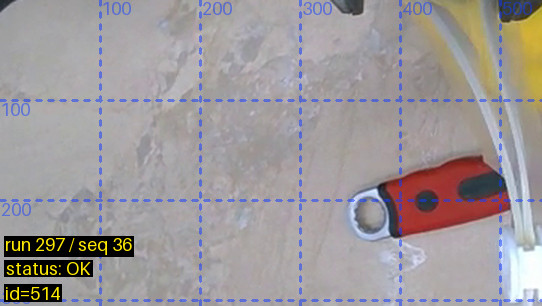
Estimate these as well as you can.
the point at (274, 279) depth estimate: 0.439 m
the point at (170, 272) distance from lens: 0.486 m
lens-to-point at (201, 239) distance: 0.470 m
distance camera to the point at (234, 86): 0.450 m
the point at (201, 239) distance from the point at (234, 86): 0.109 m
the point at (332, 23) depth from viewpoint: 0.408 m
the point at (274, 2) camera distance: 0.431 m
